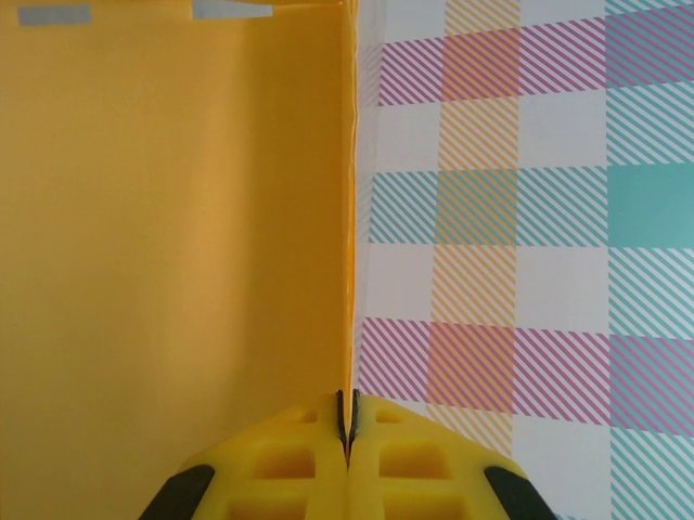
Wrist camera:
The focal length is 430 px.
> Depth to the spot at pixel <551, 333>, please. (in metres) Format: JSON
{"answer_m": 0.435}
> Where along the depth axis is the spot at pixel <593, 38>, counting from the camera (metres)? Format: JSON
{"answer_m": 0.470}
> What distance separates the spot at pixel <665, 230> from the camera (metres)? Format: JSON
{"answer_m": 0.420}
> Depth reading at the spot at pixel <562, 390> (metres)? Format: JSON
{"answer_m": 0.424}
